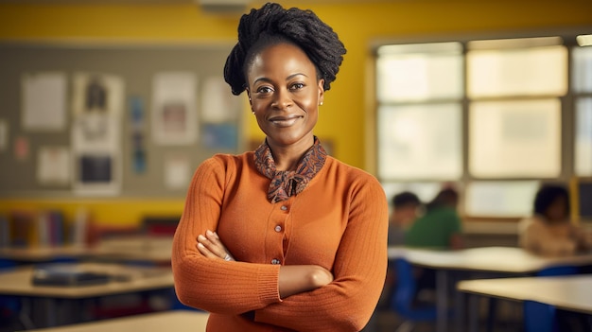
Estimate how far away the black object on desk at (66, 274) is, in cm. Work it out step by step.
Edge pixels: (32, 276), (111, 276)
Actual size ≈ 39.9 cm
Apparent size = 111 − 32 = 79 px
Focal length ≈ 810 px
Depth = focal length × actual size ÷ apparent size = 810 × 39.9 ÷ 79 = 409.1 cm
